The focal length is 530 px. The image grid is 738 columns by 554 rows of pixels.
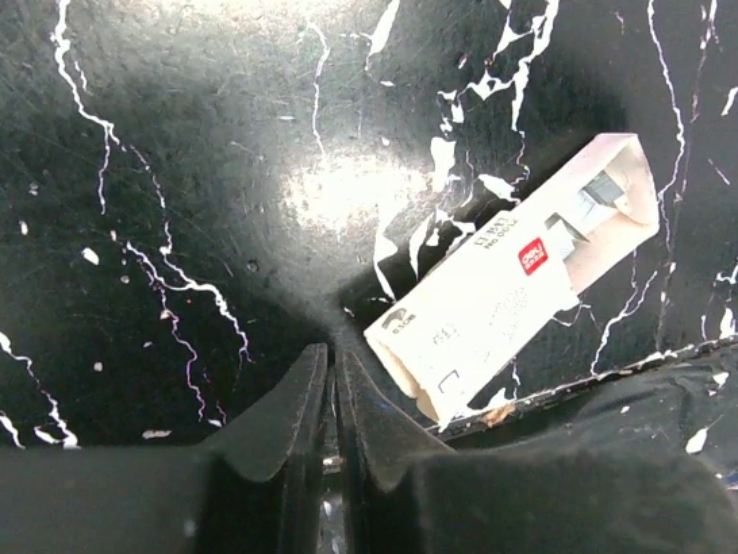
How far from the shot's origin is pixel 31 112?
110 mm

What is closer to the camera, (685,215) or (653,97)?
(653,97)

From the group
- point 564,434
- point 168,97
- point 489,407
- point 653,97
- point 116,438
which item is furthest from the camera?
point 564,434

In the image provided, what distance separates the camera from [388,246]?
0.492ft

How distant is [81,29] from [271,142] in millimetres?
46

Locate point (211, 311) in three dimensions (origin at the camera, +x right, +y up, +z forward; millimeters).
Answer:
(-42, -9, 138)

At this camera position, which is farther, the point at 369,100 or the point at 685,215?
the point at 685,215

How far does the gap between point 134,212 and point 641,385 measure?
196mm

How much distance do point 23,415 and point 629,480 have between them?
145mm

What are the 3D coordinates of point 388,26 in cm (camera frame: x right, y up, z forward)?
(0.5, 6.0, 13.0)

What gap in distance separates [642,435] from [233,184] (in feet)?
0.646

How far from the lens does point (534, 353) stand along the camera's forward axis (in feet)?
0.598

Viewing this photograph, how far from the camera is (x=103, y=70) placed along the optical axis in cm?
11.2

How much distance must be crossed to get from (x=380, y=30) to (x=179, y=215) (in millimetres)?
66

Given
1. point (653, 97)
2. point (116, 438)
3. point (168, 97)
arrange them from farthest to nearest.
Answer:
point (653, 97)
point (116, 438)
point (168, 97)

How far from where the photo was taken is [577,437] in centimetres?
21.1

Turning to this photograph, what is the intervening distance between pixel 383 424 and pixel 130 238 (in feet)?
0.255

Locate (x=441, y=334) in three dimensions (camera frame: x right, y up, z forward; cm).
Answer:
(1.8, -1.5, 13.6)

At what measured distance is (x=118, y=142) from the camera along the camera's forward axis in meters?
0.118

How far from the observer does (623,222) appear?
0.167 meters

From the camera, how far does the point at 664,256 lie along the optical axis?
18.7cm

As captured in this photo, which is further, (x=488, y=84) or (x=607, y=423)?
(x=607, y=423)

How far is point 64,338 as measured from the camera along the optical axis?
127 mm
